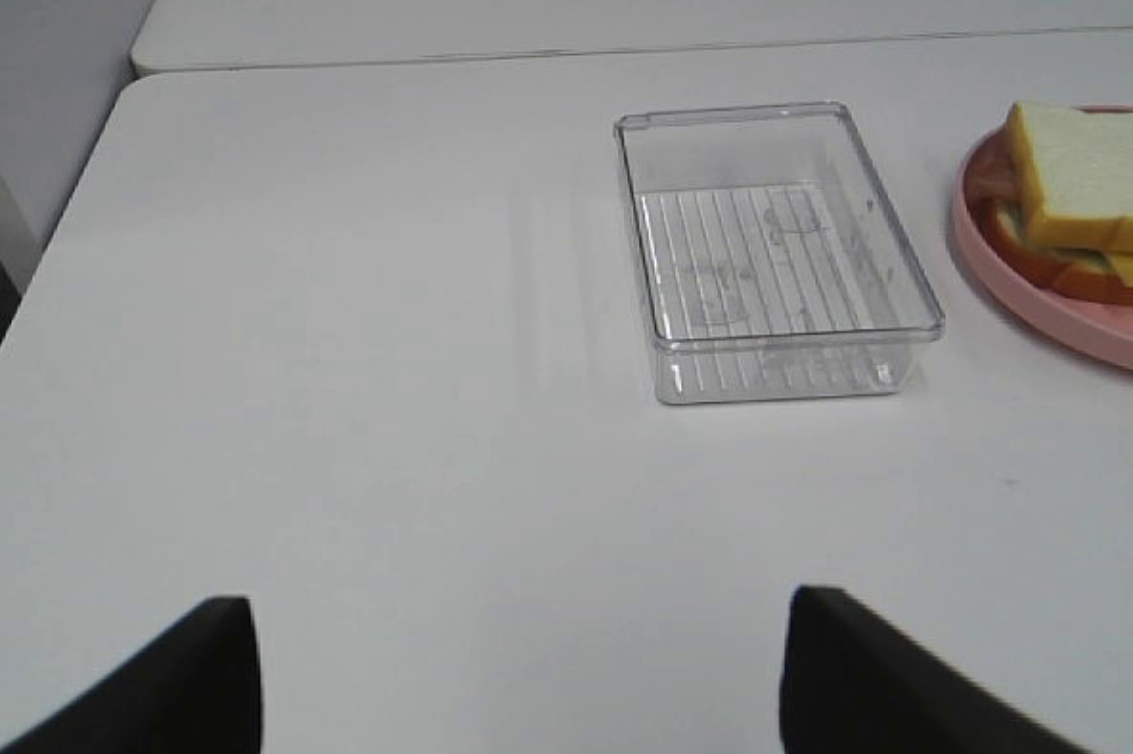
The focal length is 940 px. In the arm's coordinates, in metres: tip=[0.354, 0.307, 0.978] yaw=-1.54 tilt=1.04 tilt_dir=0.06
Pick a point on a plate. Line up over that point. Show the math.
Plate: at (1091, 328)
Spot straight below the gripper: below the picture
Offset right in the picture ~ 0.273 m
Offset up in the picture ~ 0.269 m
Picture right, in the arm's axes = (cos(yaw), sin(yaw)) = (cos(-1.54), sin(-1.54)) = (0.031, -1.000)
Picture up, in the arm's axes = (-sin(yaw), cos(yaw)) = (1.000, 0.031)
Move = offset right * picture right + offset up * picture up = 0.273 * (0.031, -1.000) + 0.269 * (1.000, 0.031) = (0.277, -0.265) m
Target = tip + move = (0.354, 0.307) + (0.277, -0.265) = (0.631, 0.042) m
Distance to move = sqrt(0.277**2 + (-0.265)**2) = 0.383 m
Lined up to begin with (within 0.02 m)? 0.383 >= 0.02, so no
